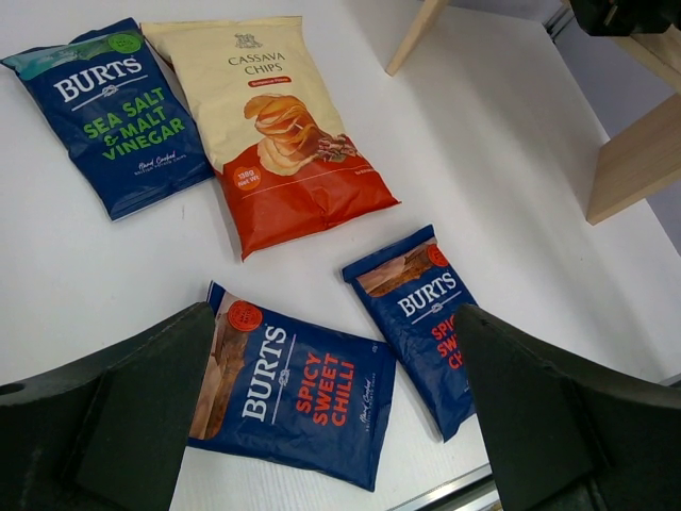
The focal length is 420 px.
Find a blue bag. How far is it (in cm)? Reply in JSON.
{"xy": [296, 393], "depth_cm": 35.5}
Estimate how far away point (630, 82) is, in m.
0.765
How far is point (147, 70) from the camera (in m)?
0.409
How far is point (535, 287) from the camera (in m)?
0.539
